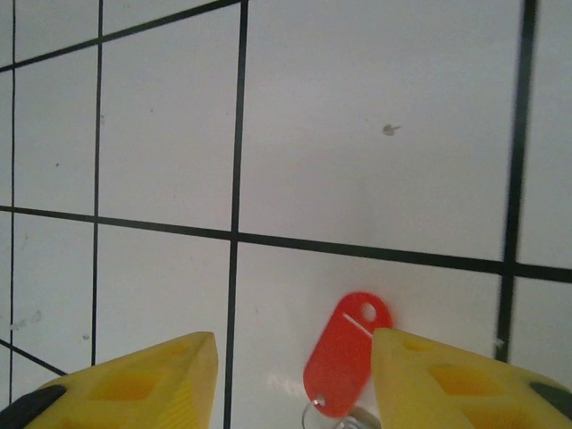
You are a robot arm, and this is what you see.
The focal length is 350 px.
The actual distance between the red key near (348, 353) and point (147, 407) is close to 8.1 cm.
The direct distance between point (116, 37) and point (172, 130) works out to 6.9 cm.
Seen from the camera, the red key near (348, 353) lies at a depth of 12.4 cm.
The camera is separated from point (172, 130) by 16.8 cm.
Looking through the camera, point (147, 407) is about 5.8 cm away.
